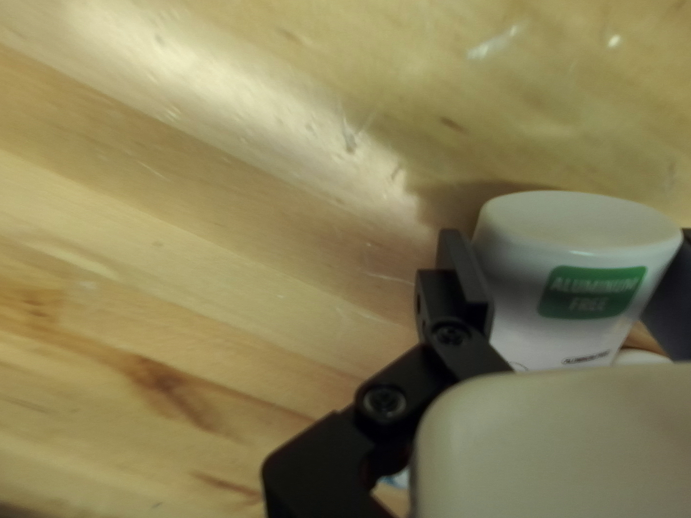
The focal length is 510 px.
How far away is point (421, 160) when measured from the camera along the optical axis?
165 mm

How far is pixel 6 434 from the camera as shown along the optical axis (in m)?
0.26

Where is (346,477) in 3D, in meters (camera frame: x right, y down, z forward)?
(0.000, 0.038, 0.088)

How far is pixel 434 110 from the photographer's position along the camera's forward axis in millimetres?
156

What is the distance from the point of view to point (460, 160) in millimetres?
165

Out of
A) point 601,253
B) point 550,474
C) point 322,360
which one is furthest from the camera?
point 322,360

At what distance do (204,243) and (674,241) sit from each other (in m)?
0.15

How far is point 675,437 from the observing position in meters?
0.07

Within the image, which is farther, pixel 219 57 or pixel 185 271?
pixel 185 271

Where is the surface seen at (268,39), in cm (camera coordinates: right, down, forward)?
(-2.2, -6.3, 14.7)

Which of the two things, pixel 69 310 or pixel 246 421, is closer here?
pixel 69 310

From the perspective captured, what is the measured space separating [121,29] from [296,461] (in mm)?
129

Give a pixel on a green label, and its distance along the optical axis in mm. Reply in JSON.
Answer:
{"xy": [592, 293], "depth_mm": 132}

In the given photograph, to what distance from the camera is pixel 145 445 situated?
260 millimetres

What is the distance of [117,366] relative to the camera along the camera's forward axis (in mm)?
228

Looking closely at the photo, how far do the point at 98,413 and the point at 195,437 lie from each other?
0.154ft

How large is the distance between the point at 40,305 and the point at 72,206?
0.05 m

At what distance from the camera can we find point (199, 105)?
159 mm
